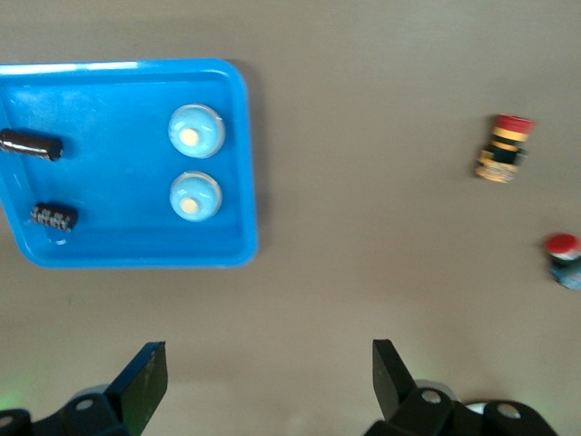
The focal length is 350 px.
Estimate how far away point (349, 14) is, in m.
0.39
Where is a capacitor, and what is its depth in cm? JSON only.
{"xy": [32, 144], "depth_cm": 42.8}
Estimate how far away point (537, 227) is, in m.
0.48
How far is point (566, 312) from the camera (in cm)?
54.0
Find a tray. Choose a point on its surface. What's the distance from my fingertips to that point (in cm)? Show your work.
Where the fingertips would meet: pixel (269, 347), depth ≈ 16.4 cm
Tray: pixel (119, 109), depth ≈ 43.3 cm
Ahead = object depth - fingertip depth = 43.3 - 16.4 = 26.9 cm
Right of the fingertips ≈ -20.4 cm
Down from the fingertips ≈ -19.6 cm
Distance = sqrt(ahead^2 + right^2 + down^2) = sqrt(26.9^2 + (-20.4)^2 + (-19.6)^2) = 39.0 cm
